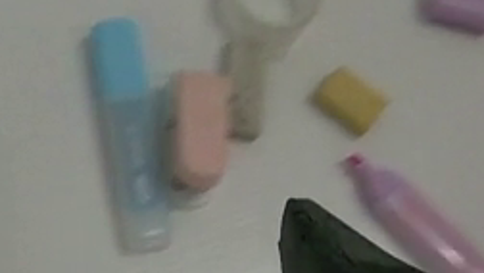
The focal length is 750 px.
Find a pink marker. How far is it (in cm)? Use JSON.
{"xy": [396, 204], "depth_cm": 36.9}
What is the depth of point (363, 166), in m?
0.38
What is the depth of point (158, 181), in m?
0.35
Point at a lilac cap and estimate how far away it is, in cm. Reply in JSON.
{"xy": [459, 4], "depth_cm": 40.6}
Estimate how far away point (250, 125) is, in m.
0.37
